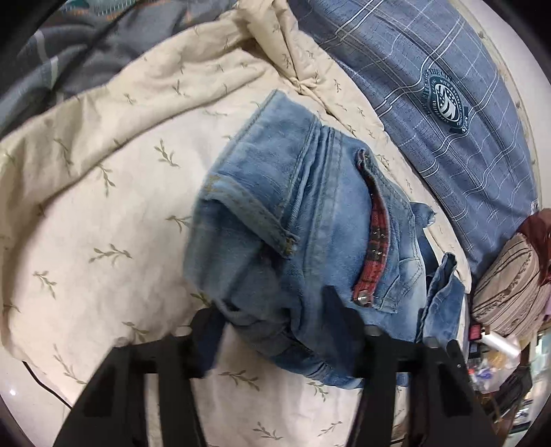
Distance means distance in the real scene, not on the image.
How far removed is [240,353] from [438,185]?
0.469 m

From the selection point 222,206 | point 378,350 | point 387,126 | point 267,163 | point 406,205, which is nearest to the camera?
point 378,350

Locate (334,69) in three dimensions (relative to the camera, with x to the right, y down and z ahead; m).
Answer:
(0.103, -0.290, 0.270)

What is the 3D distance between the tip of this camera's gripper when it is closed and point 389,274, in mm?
89

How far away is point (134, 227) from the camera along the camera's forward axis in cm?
10.6

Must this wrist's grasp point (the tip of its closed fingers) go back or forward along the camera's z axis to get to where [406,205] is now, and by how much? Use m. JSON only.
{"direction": "forward", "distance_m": 0.047}

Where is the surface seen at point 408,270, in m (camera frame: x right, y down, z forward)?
(0.130, 0.033, 0.175)

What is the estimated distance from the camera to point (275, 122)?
11.9 centimetres

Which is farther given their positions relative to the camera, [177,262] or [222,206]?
[177,262]

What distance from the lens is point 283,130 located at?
12.0 cm

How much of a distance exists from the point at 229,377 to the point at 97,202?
135mm

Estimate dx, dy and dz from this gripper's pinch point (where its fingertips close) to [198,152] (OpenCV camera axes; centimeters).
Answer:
(-5.6, -9.7, 1.0)

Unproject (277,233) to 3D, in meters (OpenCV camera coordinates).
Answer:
(0.001, -0.002, 0.096)

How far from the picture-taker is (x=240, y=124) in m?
0.170

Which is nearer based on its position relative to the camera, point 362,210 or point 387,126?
point 362,210

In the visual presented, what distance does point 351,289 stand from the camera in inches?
4.84

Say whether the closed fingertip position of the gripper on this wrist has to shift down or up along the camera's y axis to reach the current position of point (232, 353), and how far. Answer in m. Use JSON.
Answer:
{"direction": "down", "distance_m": 0.036}

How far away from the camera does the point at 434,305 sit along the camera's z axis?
20.8 centimetres

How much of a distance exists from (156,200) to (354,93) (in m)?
0.363

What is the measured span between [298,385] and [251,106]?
0.254m

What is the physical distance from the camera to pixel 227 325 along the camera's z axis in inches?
4.57

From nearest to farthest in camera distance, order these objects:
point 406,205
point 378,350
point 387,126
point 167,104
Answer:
1. point 378,350
2. point 167,104
3. point 406,205
4. point 387,126

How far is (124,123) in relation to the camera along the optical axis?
10.6 centimetres

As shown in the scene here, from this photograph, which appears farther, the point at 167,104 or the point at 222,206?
the point at 167,104

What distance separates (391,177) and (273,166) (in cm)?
26.6

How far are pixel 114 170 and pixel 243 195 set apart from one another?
97 millimetres

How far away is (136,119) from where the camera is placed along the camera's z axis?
0.371 feet
